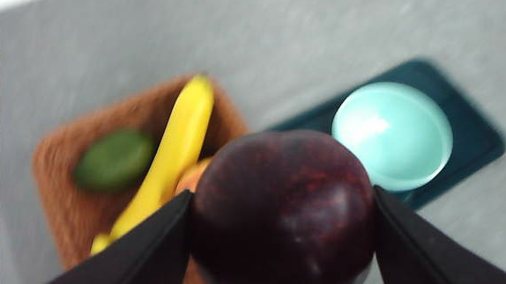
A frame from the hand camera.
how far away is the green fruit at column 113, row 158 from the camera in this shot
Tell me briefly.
Its depth is about 391 millimeters.
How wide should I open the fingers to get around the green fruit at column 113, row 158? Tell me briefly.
Somewhere near 57 millimeters.
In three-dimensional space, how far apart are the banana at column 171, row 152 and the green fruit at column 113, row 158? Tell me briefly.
Somewhere around 56 millimeters.
